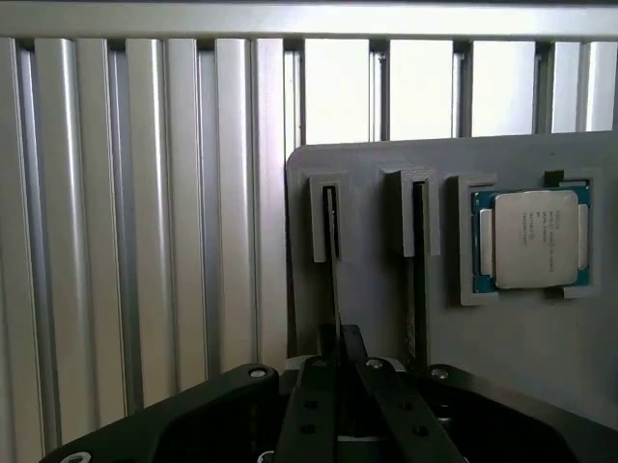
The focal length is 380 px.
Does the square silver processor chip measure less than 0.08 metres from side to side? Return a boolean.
true
